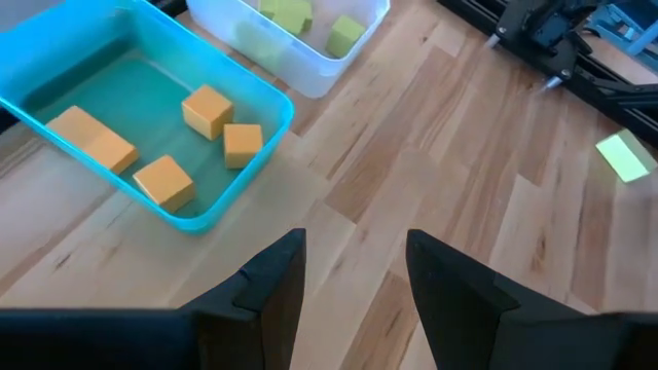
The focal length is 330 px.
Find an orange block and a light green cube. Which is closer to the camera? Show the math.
Orange block: at (76, 126), depth ~ 25.8 cm
Light green cube: at (348, 31), depth ~ 36.4 cm
Comparison: 25.8 < 36.4
Closer to the camera: orange block
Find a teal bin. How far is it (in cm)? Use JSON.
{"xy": [106, 58], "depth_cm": 29.7}
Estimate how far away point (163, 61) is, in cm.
31.1
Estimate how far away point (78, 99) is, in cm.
28.3
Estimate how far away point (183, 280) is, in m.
0.250
